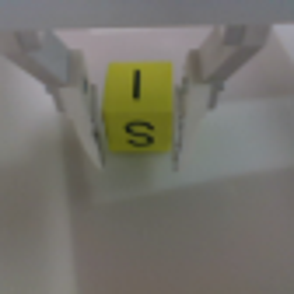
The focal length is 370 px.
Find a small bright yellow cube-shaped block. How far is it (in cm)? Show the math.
Position in the image: (138, 117)
Edges: (136, 64), (136, 152)
Apparent size = 152 - 64 = 88 px
Physical size ≈ 4.4 cm
Depth = focal length * physical size / apparent size = 370 * 4.4 / 88 = 18.5 cm
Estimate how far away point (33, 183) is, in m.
0.182
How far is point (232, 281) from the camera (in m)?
0.161
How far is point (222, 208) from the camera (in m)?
0.180
